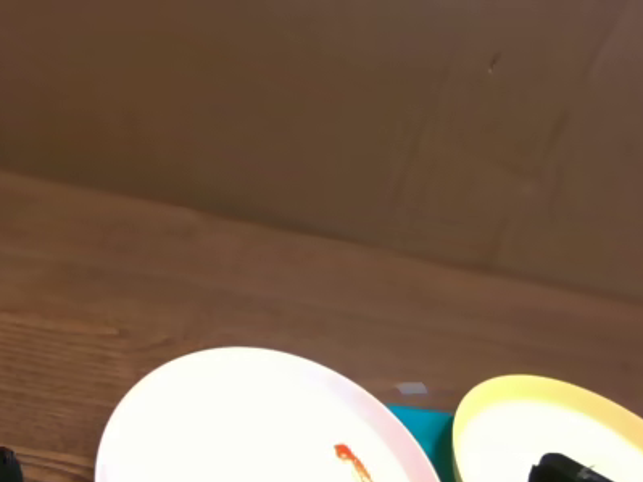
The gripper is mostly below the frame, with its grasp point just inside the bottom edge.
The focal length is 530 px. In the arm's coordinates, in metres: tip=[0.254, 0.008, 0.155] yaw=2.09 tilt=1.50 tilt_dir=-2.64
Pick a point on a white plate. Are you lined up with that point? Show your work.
White plate: at (247, 437)
Where the gripper would land if lowered straight down: below the picture
Error right in the picture ≈ 0.018 m
Error up in the picture ≈ 0.155 m
Picture right, in the arm's axes = (cos(yaw), sin(yaw)) = (cos(2.09), sin(2.09)) = (-0.496, 0.868)
Picture up, in the arm's axes = (-sin(yaw), cos(yaw)) = (-0.868, -0.496)
Move = error right × picture right + error up × picture up = 0.018 × (-0.496, 0.868) + 0.155 × (-0.868, -0.496) = (-0.143, -0.061) m
Goal = tip + move = (0.254, 0.008) + (-0.143, -0.061) = (0.111, -0.053) m
Distance to move = √((-0.143)² + (-0.061)²) = 0.155 m
Lined up (within 0.02 m)? 0.155 ≥ 0.02, so no
